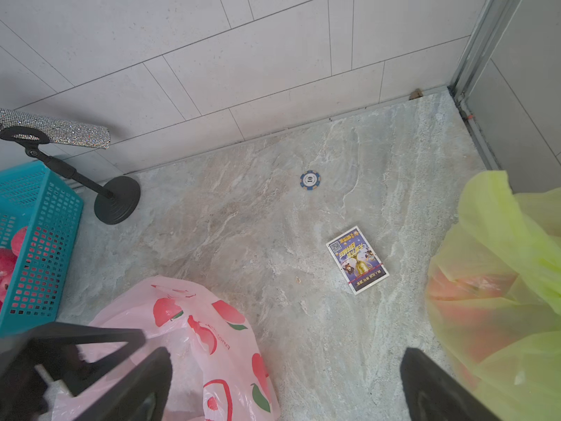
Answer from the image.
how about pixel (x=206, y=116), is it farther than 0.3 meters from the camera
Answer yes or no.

yes

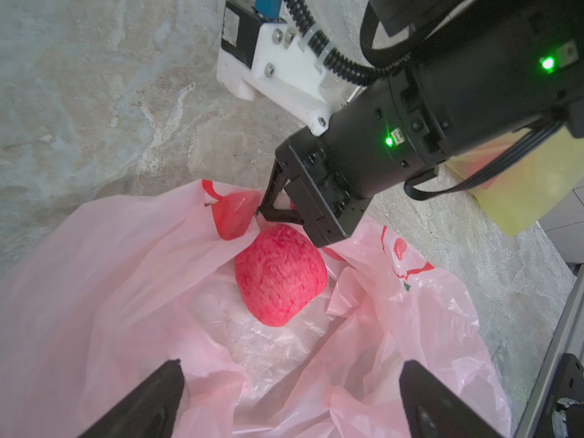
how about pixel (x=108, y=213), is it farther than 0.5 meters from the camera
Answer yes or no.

no

